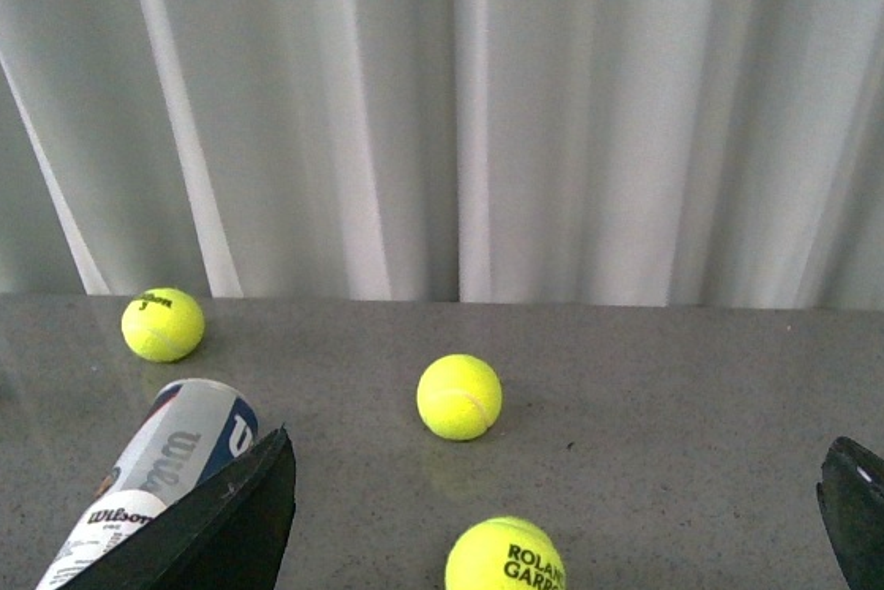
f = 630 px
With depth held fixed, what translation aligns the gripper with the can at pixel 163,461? Left by 21.3 centimeters; down by 20.4 centimeters
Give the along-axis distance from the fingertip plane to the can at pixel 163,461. 21.0 centimeters
